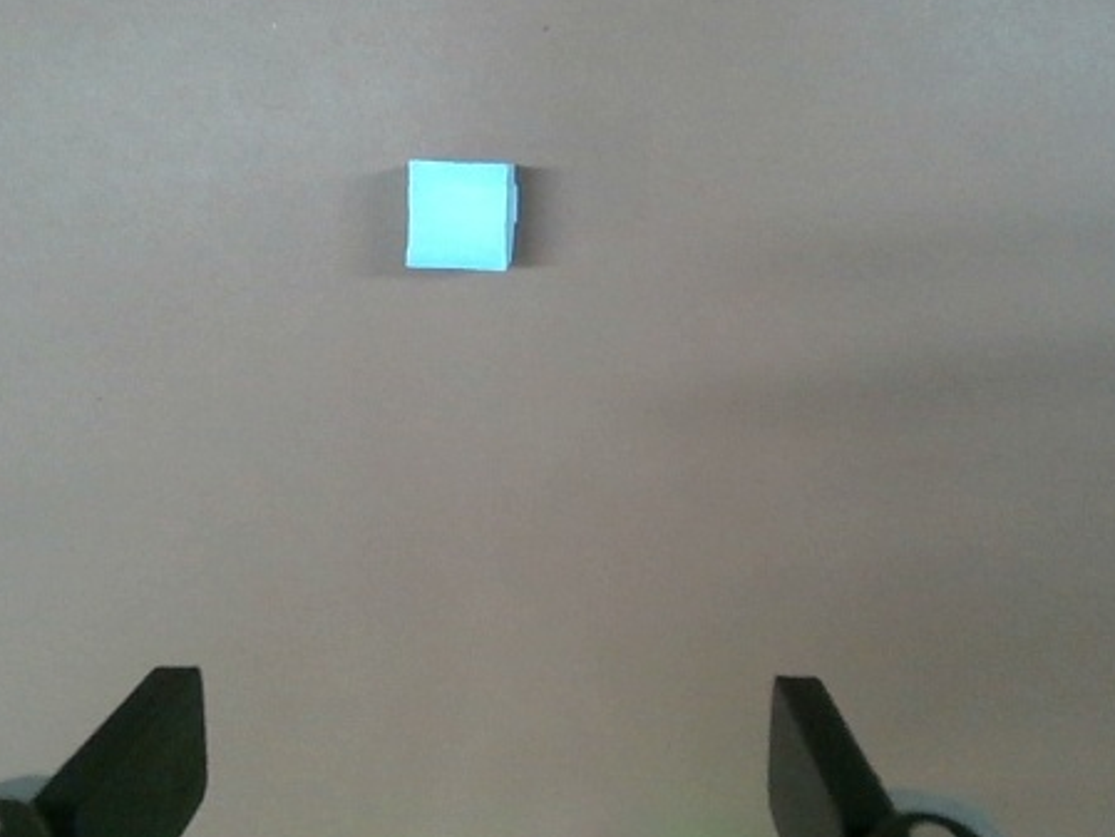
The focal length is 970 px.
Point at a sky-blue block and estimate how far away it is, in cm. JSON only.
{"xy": [460, 197], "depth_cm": 55.3}
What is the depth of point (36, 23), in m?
0.592
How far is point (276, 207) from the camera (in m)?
0.613
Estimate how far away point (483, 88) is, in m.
0.597
